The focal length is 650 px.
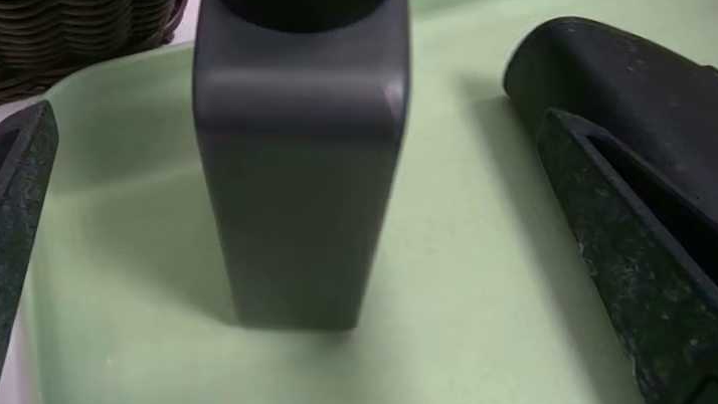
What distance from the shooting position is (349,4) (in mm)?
97

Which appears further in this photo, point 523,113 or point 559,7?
point 559,7

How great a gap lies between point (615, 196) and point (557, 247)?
0.102 m

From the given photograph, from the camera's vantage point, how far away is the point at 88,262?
0.613ft

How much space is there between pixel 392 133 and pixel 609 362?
4.64 inches

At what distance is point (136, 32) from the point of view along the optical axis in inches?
8.09

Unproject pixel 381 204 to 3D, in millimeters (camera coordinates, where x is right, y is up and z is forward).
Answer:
(3, 0, 117)

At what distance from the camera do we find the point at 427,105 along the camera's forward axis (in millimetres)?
228

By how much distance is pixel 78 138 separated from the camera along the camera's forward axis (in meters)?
0.207

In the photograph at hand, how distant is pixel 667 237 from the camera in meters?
0.095

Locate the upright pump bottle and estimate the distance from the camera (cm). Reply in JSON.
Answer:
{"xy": [298, 112], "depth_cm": 9.7}

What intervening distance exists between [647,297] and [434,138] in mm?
128

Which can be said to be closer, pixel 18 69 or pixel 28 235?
pixel 28 235

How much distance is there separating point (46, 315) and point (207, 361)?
49 mm

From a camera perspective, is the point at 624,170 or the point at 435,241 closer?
the point at 624,170

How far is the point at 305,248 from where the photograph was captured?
5.16 inches

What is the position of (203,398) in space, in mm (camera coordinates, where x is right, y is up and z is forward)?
(-41, -52, 171)

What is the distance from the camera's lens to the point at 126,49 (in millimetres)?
213
